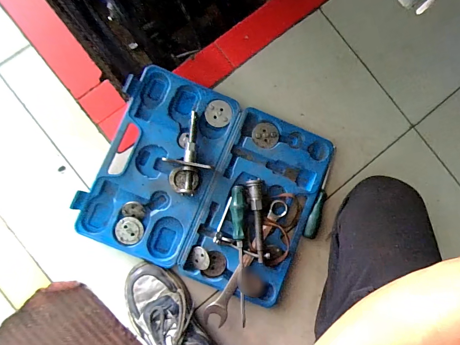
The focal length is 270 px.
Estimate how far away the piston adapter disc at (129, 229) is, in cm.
50.6
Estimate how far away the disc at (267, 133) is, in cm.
54.1
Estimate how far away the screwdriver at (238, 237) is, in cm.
50.1
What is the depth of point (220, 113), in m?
0.535
